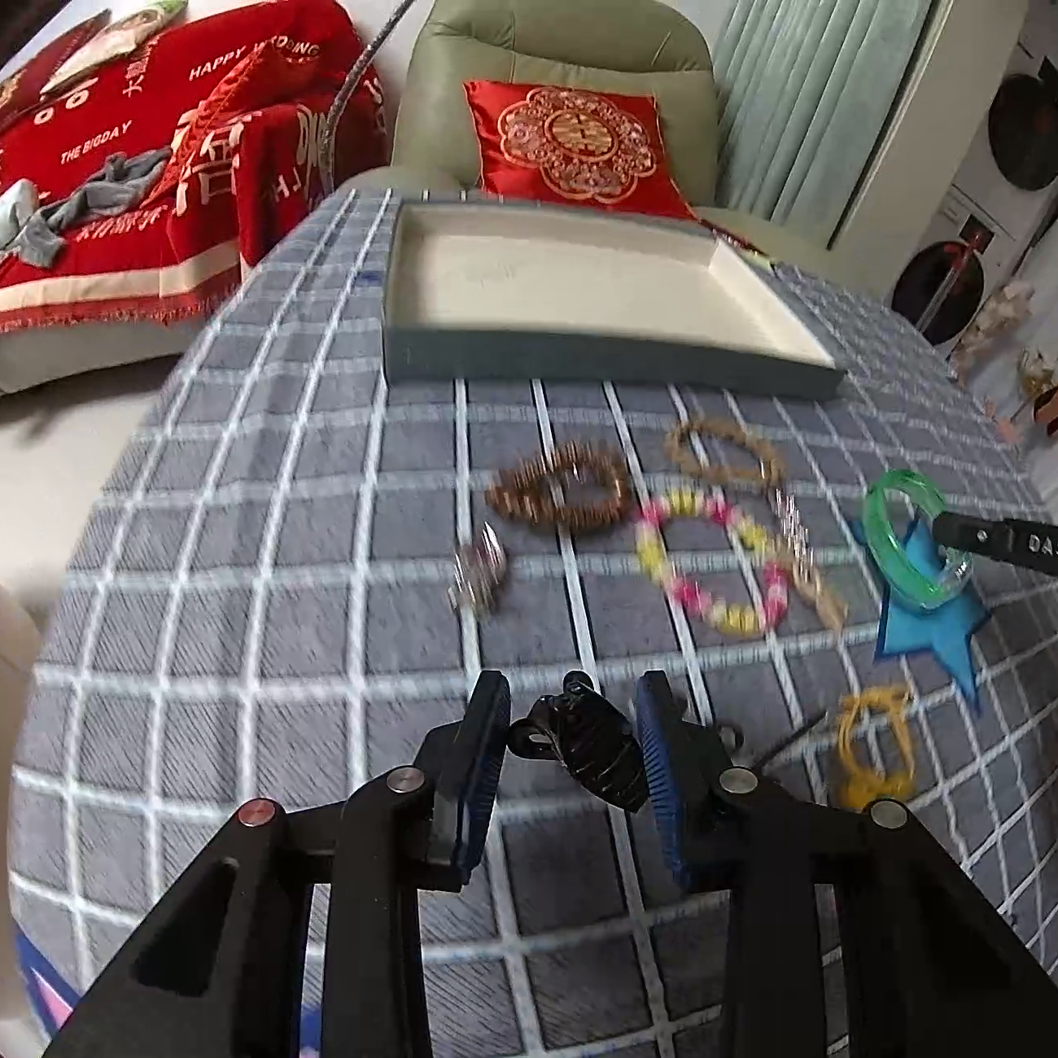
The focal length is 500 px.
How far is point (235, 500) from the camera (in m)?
0.174
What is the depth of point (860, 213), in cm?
84.1
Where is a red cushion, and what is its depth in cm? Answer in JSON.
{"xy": [552, 145], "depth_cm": 68.1}
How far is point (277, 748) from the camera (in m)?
0.130
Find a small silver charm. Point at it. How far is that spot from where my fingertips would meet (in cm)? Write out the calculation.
Where the fingertips would meet: pixel (572, 687), depth ≈ 13.1 cm
Small silver charm: pixel (479, 563), depth ≈ 18.0 cm
Ahead = object depth - fingertip depth = 18.0 - 13.1 = 4.9 cm
Right of the fingertips ≈ -3.4 cm
Down from the fingertips ≈ -3.2 cm
Straight-line distance = √(ahead² + right² + down²) = √(4.9² + (-3.4)² + (-3.2)²) = 6.8 cm
